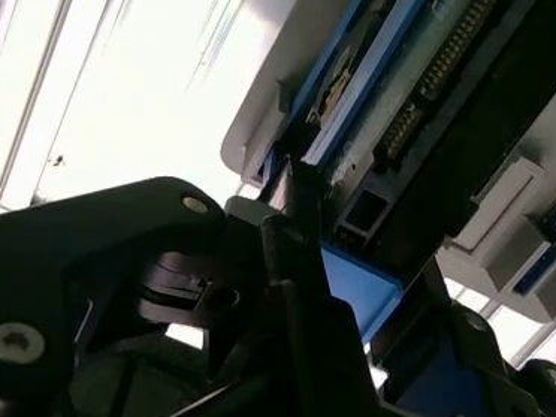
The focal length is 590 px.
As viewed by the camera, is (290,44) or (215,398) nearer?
(215,398)

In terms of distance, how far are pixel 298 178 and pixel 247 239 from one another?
3.1 centimetres

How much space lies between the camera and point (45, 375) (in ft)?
0.222

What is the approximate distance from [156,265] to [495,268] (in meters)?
0.229

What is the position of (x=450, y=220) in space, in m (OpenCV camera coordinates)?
(0.037, 0.003, 0.125)

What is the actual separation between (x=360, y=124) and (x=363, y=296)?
0.042 m

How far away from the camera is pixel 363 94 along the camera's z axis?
0.489 feet

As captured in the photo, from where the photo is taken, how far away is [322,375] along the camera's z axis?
81 mm

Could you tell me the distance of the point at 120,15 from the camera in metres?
0.260

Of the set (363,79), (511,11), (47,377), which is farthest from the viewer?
(363,79)

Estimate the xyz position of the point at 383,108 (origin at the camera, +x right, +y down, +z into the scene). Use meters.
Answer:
(0.024, -0.022, 0.133)

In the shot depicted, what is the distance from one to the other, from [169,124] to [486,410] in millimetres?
218

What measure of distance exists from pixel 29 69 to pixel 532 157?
0.762 ft

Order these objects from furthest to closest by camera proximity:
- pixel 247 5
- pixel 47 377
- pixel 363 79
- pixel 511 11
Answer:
1. pixel 247 5
2. pixel 363 79
3. pixel 511 11
4. pixel 47 377

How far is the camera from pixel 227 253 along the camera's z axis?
113 millimetres

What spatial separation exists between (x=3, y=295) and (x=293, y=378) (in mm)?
39

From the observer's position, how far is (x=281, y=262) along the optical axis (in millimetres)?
106

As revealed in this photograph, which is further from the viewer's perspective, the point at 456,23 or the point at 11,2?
the point at 11,2

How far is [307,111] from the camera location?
0.726 feet

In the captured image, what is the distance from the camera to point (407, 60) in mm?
134

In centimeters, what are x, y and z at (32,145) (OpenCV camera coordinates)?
(-11.5, -2.9, 28.7)

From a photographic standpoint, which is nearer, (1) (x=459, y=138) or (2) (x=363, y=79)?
(1) (x=459, y=138)

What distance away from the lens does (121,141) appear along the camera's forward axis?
285 mm
